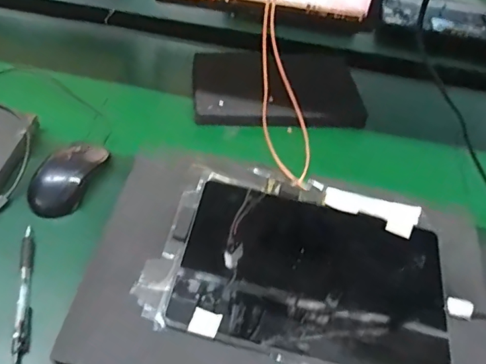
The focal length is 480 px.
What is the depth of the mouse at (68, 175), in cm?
56.5
